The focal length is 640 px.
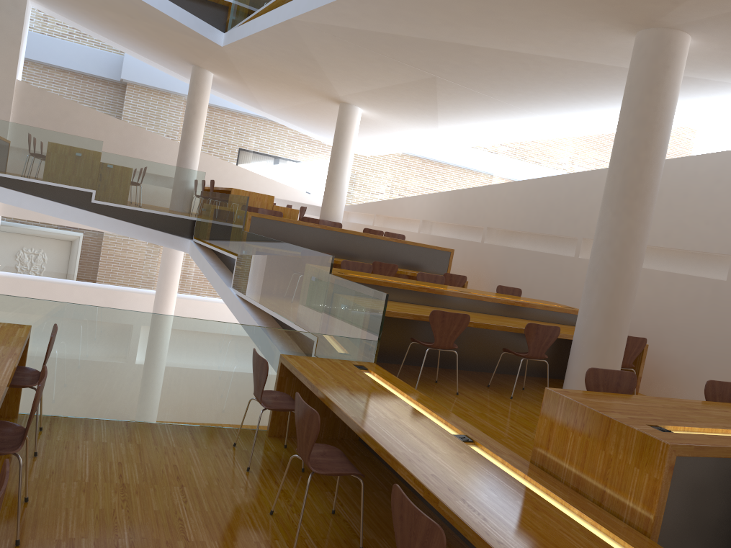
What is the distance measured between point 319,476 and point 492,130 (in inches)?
308

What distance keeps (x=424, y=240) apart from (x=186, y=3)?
227 inches

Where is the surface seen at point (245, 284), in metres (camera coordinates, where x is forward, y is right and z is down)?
(7.92, -1.48, 0.13)

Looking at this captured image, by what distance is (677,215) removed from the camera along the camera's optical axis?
22.9ft

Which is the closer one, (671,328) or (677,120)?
(671,328)

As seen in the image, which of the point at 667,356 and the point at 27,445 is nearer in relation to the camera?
the point at 27,445

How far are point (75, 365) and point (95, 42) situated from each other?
11.8 meters

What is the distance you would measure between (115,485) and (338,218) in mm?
8719

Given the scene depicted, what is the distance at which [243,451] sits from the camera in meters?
4.25

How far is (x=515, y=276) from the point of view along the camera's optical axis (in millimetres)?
9432

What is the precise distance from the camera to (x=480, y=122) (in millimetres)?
10238

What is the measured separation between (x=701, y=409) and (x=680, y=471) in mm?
960

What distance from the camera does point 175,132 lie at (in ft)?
48.3

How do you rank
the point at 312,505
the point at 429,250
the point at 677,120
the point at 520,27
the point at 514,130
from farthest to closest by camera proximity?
the point at 514,130
the point at 429,250
the point at 677,120
the point at 520,27
the point at 312,505

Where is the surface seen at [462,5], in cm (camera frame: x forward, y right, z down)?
(570, 86, -240)

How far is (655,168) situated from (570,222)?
332cm

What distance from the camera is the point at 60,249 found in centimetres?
1412

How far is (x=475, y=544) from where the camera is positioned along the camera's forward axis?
7.42ft

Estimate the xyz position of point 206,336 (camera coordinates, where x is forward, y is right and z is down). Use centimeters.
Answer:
(451, -113, 44)

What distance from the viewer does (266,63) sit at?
10.5m

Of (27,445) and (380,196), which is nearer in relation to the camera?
(27,445)

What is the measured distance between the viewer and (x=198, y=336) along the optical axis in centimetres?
450

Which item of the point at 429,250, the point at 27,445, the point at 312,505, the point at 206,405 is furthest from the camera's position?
the point at 429,250
